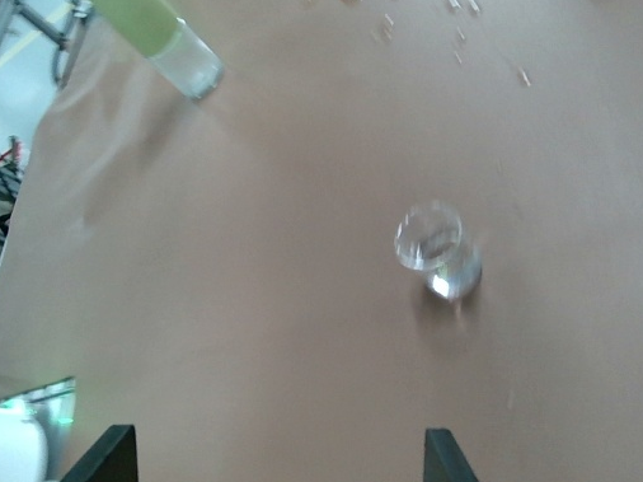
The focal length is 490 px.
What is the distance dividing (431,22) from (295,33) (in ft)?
0.654

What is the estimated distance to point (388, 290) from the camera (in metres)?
0.405

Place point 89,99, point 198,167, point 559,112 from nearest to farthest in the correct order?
point 559,112 → point 198,167 → point 89,99

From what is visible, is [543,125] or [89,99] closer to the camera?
[543,125]

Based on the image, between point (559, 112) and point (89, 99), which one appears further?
point (89, 99)

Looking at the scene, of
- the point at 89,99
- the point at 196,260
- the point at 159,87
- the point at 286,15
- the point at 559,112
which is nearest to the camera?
the point at 559,112

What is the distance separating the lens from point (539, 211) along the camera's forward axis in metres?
0.370

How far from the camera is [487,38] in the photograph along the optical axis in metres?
0.477

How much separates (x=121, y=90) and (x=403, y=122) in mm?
581

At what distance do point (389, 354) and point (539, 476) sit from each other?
0.426 feet

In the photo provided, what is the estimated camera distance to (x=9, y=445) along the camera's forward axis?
525 mm

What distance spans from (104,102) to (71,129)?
0.086 m

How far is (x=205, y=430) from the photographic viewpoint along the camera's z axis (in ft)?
1.424

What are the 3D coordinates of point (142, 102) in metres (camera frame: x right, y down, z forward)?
(-0.285, -0.221, 0.789)

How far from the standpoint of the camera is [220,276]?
1.692ft

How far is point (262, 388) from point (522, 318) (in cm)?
22.2

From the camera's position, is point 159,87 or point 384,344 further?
point 159,87

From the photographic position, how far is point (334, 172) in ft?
1.639

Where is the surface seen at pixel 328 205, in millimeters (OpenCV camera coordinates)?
(7, -34, 483)

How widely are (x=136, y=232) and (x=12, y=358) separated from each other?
24.9 cm

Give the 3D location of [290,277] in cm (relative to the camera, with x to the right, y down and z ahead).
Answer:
(-3.0, 3.5, 46.6)

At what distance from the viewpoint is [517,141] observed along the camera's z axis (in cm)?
40.7

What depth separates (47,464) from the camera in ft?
1.716
